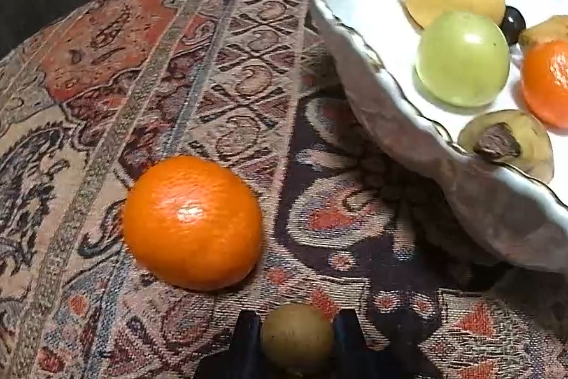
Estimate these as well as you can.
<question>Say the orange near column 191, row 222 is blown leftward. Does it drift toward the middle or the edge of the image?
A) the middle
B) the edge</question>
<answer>B) the edge</answer>
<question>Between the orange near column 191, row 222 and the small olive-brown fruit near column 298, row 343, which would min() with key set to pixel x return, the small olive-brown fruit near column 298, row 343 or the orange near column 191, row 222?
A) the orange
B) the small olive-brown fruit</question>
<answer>A) the orange</answer>
